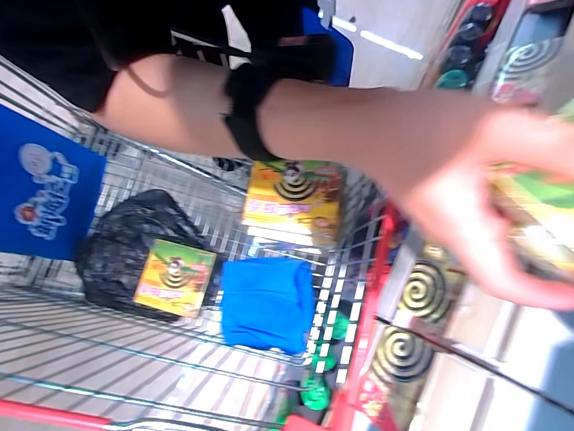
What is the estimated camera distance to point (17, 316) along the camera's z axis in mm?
525

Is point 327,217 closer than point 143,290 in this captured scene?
Yes

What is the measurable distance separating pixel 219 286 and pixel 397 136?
1.873 feet

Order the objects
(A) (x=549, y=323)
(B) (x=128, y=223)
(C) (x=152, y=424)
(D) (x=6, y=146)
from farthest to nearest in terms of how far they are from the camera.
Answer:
(B) (x=128, y=223) → (D) (x=6, y=146) → (C) (x=152, y=424) → (A) (x=549, y=323)

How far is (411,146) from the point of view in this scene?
0.538 ft

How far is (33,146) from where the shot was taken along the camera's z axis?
61.0cm

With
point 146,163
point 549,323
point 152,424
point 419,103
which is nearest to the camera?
point 419,103

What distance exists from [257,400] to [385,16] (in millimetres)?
1503

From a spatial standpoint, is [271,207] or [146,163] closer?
[271,207]

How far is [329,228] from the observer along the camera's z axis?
0.464 m

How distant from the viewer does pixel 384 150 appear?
17.2cm

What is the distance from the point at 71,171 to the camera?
672 millimetres

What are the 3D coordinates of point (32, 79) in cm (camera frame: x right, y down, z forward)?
(-56.8, -30.4, 70.8)

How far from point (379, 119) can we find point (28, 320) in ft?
2.010

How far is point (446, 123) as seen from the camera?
153mm

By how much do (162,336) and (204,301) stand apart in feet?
0.377

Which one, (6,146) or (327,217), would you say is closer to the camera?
(327,217)

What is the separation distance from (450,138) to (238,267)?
562 mm

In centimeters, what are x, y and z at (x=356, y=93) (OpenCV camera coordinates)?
(3.9, -6.8, 17.4)

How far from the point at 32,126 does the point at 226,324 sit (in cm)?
54.9

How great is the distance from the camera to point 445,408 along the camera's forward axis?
0.257 meters

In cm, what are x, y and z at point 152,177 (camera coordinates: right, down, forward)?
(-32.4, -9.2, 75.9)

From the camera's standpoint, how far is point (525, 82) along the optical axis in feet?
1.829
